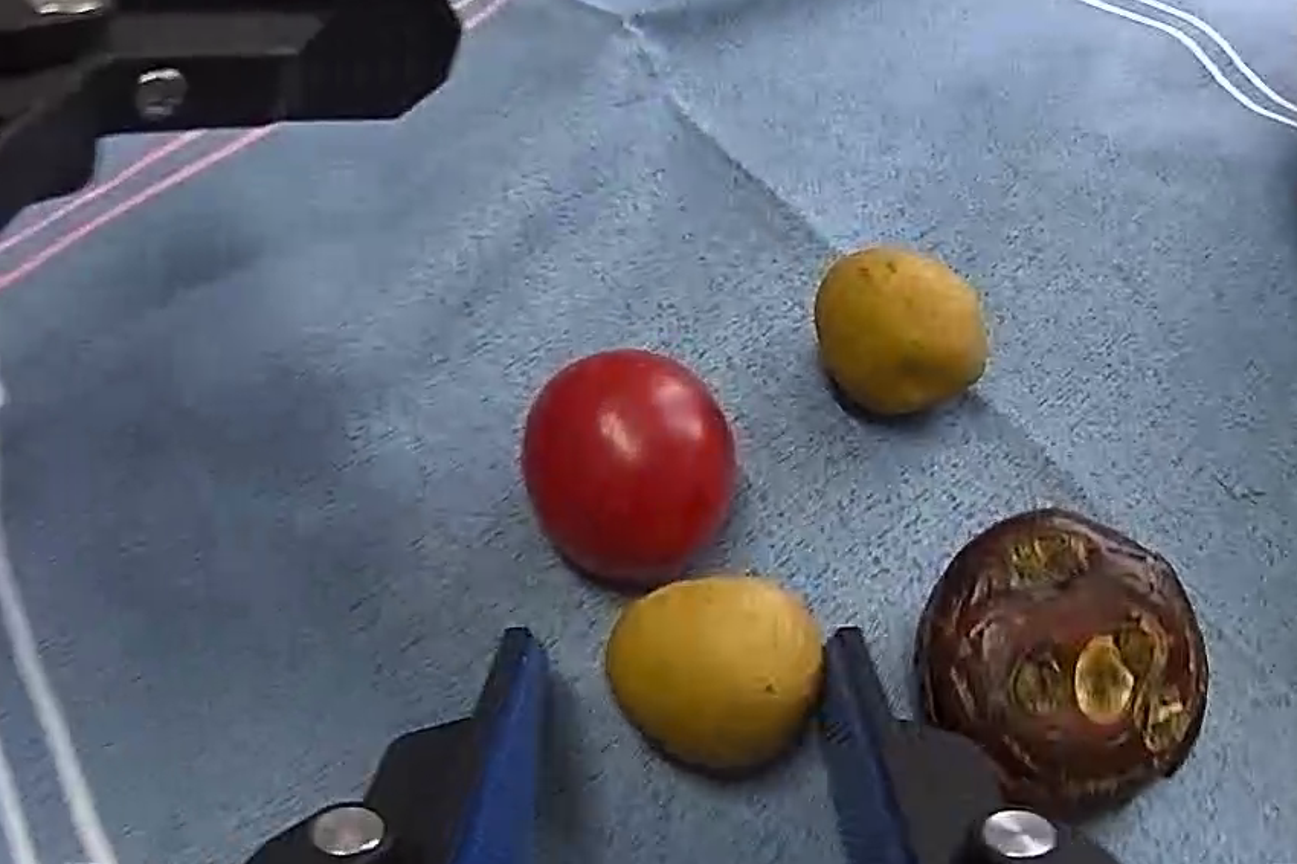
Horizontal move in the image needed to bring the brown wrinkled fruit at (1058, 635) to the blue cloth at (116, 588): left.
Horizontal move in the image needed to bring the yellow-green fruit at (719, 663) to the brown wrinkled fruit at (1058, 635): right.
